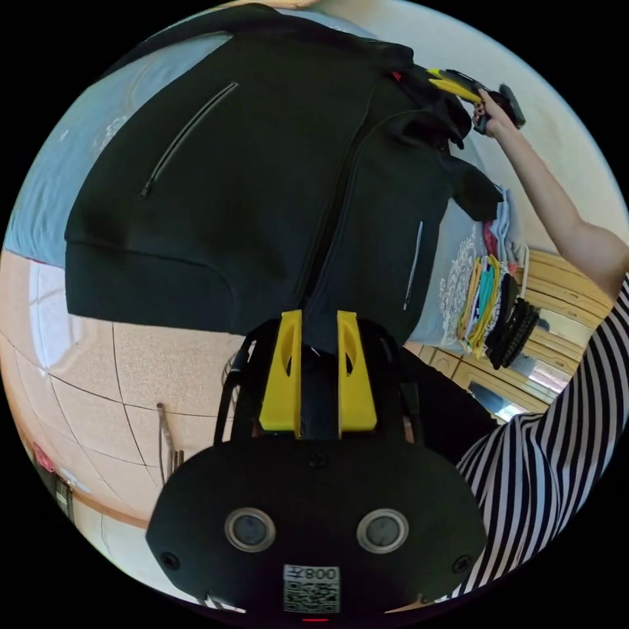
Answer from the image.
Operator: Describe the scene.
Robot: A black zip-up jacket is spread out over a bed with a light blue cover, and a yellow-jawed gripper is in front of it. A person in a black-and-white striped top holds another black and yellow gripper near the jacket's top. A stack of folded, colourful clothes sits to the right, near some wooden furniture.
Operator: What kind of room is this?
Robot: It looks like a bedroom with a tiled floor.
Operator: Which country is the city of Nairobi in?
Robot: Nairobi is in Kenya.
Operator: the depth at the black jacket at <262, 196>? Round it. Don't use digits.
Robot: Seventeen centimetres
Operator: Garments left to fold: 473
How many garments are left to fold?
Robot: There are 473 garments left to fold.
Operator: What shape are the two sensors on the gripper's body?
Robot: Round, like discs.
